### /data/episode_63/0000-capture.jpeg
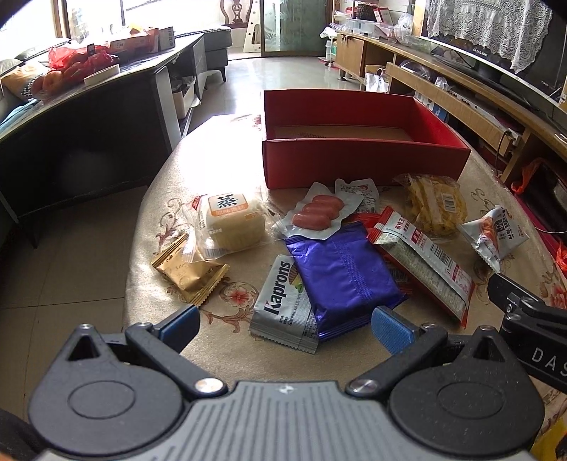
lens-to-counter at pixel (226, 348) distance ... 19.6 centimeters.
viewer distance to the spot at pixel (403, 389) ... 5.4 centimeters.
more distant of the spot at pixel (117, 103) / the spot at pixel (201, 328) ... The spot at pixel (117, 103).
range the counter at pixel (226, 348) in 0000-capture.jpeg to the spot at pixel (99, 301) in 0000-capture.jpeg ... 48.4 centimeters.
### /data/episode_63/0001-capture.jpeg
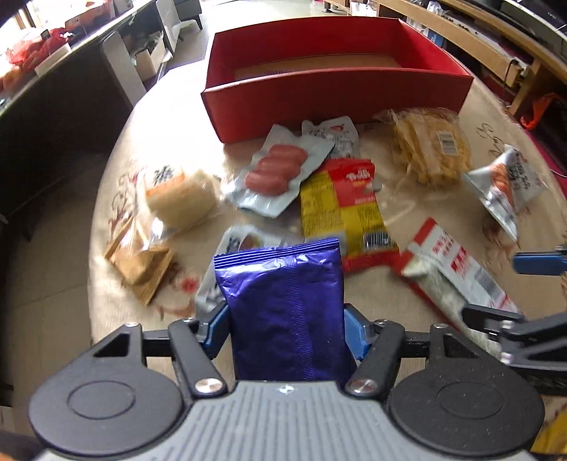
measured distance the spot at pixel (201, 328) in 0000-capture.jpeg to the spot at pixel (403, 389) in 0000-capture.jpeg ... 18.3 centimeters.
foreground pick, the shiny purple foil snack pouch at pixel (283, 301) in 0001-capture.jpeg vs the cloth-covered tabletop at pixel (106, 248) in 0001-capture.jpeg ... The shiny purple foil snack pouch.
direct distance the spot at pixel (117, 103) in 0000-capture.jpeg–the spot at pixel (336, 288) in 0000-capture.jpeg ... 53.2 centimeters.
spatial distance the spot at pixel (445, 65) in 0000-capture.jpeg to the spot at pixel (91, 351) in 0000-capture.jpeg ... 113.2 centimeters.
